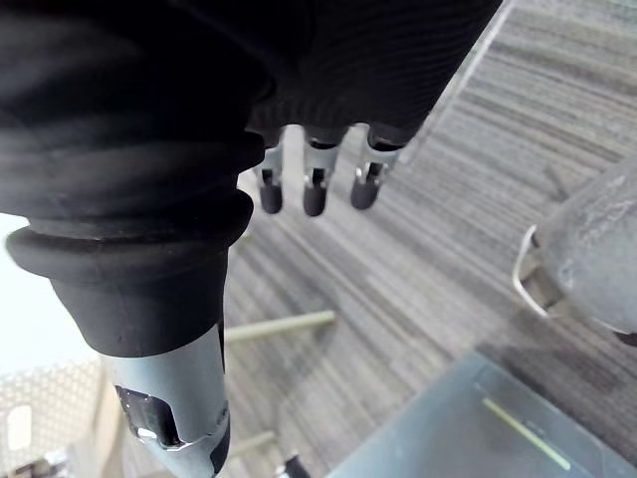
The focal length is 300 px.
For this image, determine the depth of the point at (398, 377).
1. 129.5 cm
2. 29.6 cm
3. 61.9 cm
3
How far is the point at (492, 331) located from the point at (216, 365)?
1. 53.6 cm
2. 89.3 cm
1
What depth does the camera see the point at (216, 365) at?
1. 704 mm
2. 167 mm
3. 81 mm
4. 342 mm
3
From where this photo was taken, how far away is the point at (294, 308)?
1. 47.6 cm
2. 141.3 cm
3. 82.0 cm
3
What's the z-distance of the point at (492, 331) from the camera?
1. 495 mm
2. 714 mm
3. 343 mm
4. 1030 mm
1
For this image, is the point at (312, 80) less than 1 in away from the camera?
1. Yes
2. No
2
